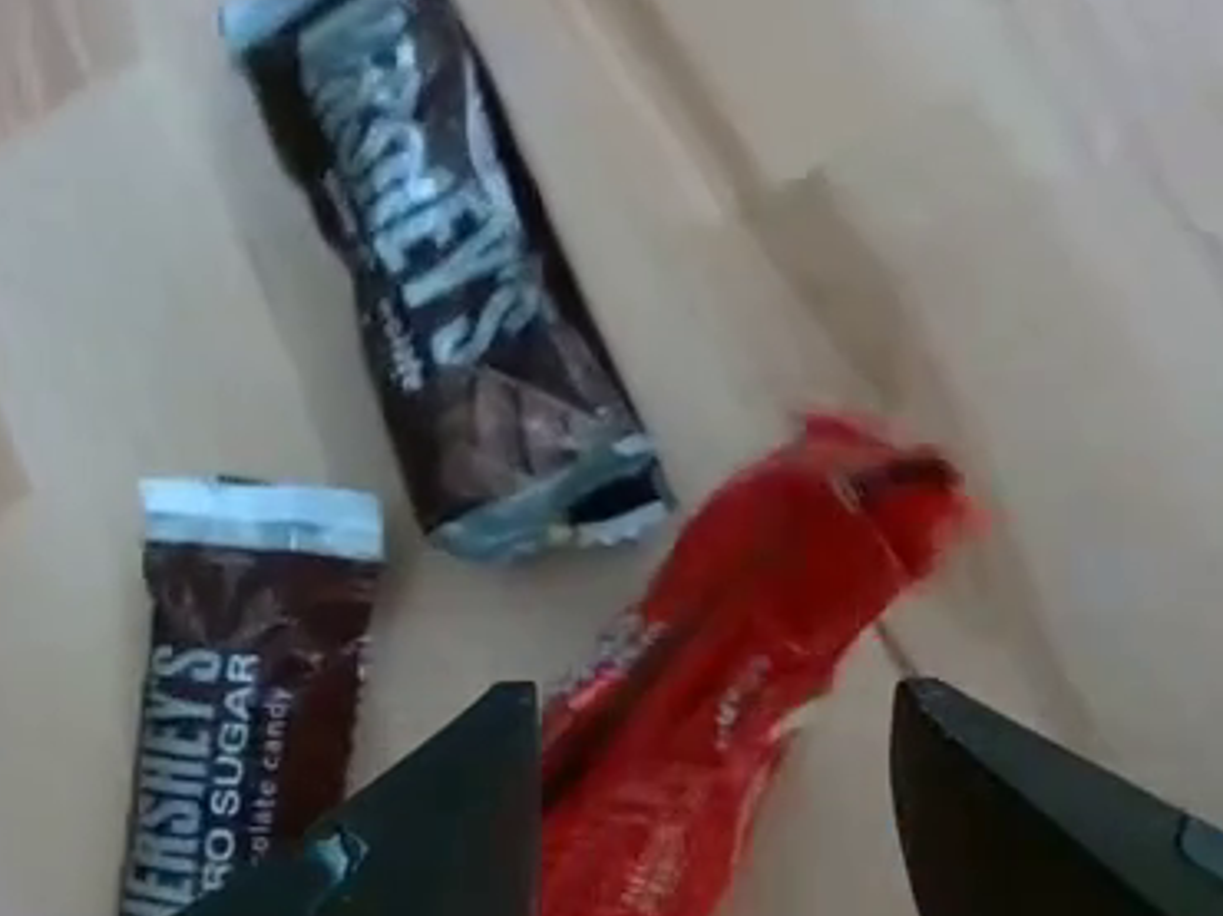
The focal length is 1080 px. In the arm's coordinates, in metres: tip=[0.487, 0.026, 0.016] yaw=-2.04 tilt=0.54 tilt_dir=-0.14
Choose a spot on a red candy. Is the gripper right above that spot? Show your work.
Red candy: pixel (715, 745)
Where the gripper would land: (753, 740)
Gap right in the picture ≈ -0.004 m
Gap up in the picture ≈ 0.000 m
Picture right, in the arm's axes = (cos(yaw), sin(yaw)) = (cos(-2.04), sin(-2.04)) = (-0.452, -0.892)
Picture up, in the arm's axes = (-sin(yaw), cos(yaw)) = (0.892, -0.452)
Move = gap right * picture right + gap up * picture up = -0.004 * (-0.452, -0.892) + 0.000 * (0.892, -0.452) = (0.002, 0.004) m
Target = tip + move = (0.487, 0.026) + (0.002, 0.004) = (0.489, 0.030) m
Length of the move = sqrt(0.002^2 + 0.004^2) = 0.004 m
Lined up (within 0.02 m)? 0.004 < 0.02, so yes
